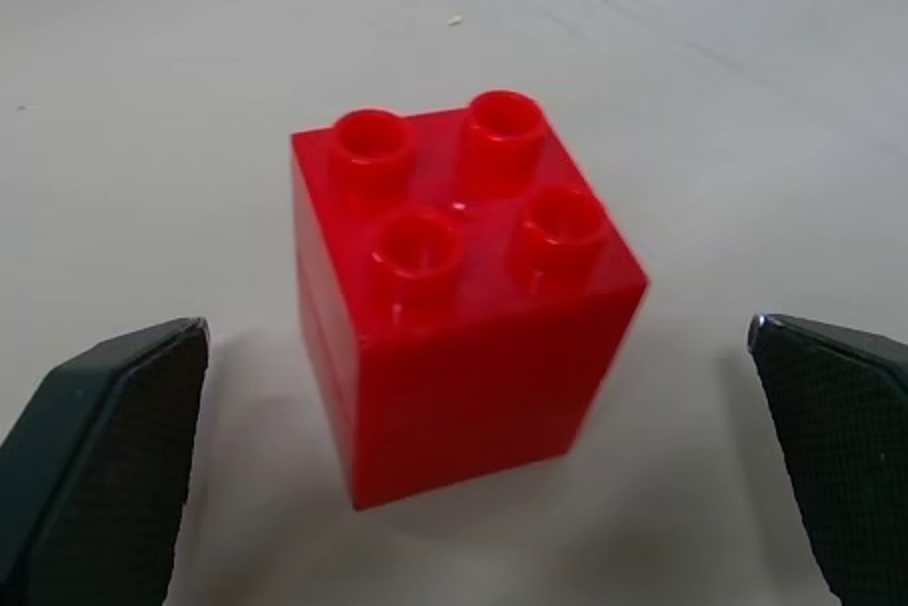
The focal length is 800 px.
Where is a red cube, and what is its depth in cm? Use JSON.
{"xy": [461, 285], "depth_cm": 7.7}
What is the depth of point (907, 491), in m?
0.070
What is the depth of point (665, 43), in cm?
16.3
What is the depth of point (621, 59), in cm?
15.8
